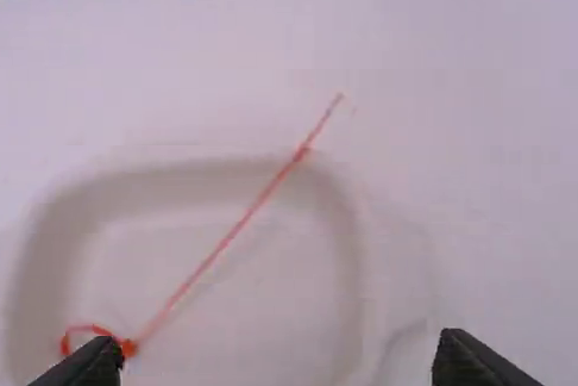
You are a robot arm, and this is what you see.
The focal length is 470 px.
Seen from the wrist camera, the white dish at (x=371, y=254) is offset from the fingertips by 4.5 cm right.
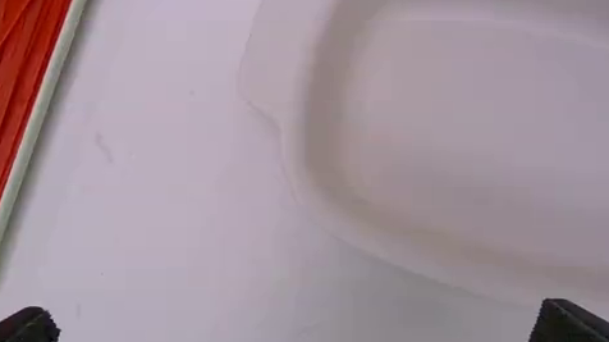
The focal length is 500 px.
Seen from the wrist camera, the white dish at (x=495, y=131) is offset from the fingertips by 9.3 cm right.
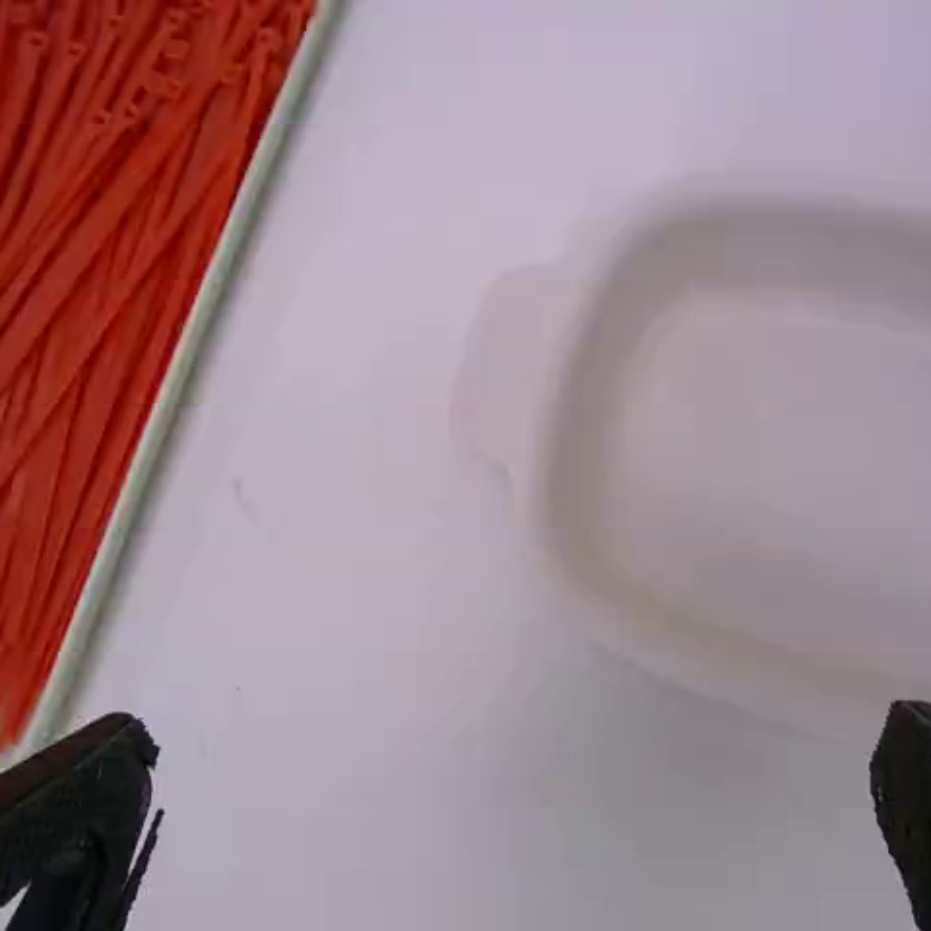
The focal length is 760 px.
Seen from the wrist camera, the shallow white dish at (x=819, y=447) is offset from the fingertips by 9.4 cm right.
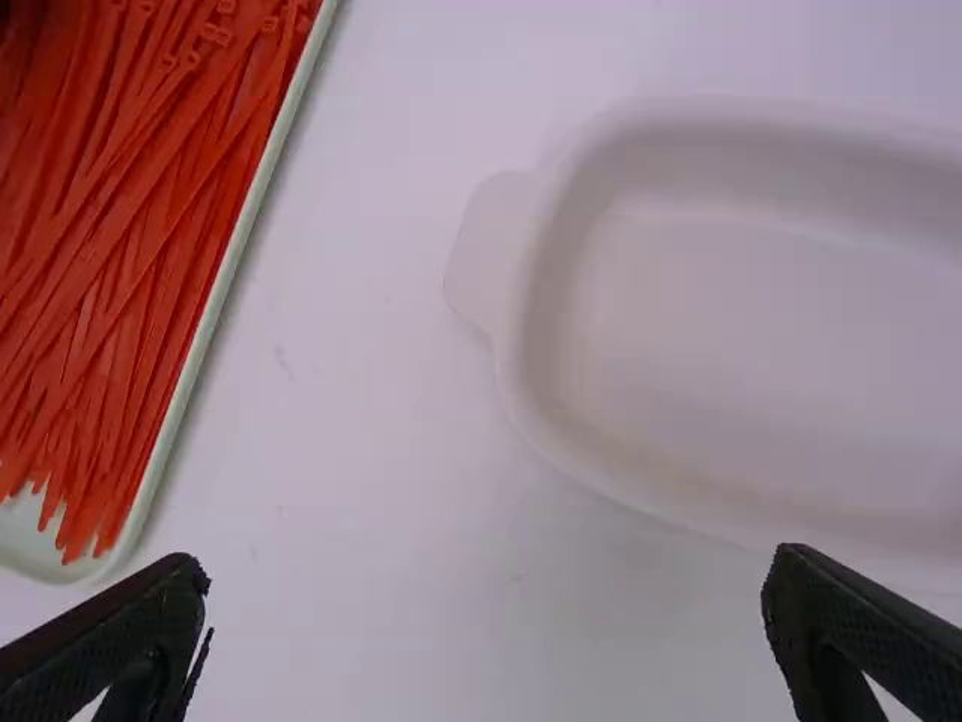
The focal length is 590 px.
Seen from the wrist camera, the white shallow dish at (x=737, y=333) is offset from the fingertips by 9.7 cm right.
